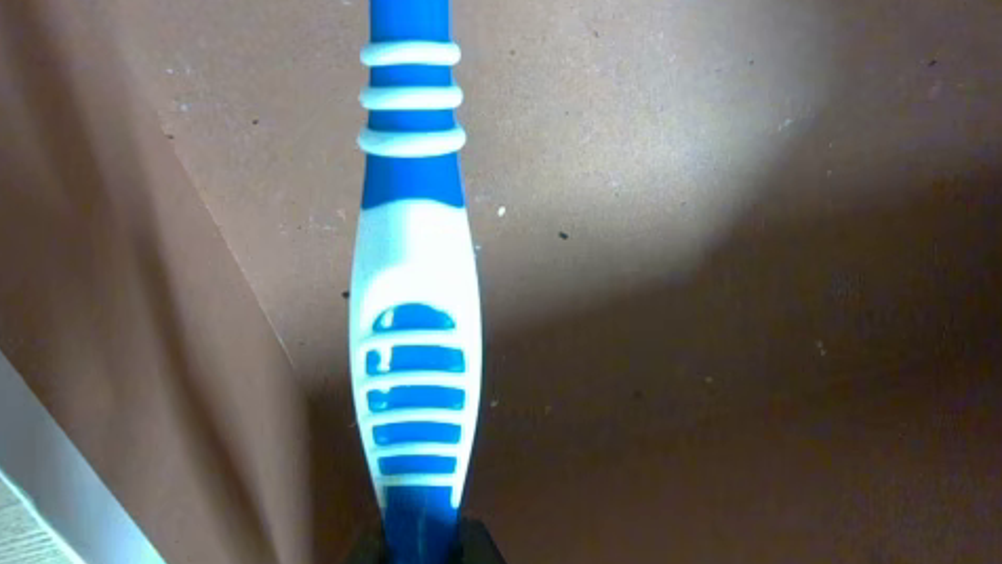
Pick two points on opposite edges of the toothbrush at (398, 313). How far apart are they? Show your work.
Real size: about 1.5 cm
Endpoints: (350, 313), (478, 313)
Apparent size = 478 - 350 = 128 px
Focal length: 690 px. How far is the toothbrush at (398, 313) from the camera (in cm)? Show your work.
Distance = focal length * real size / apparent size = 690 * 1.5 / 128 = 8.1 cm
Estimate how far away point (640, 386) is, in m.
0.191
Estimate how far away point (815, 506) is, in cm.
16.2
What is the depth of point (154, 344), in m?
0.130
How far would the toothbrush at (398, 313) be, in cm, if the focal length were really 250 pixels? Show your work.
Distance = focal length * real size / apparent size = 250 * 1.5 / 128 = 2.9 cm
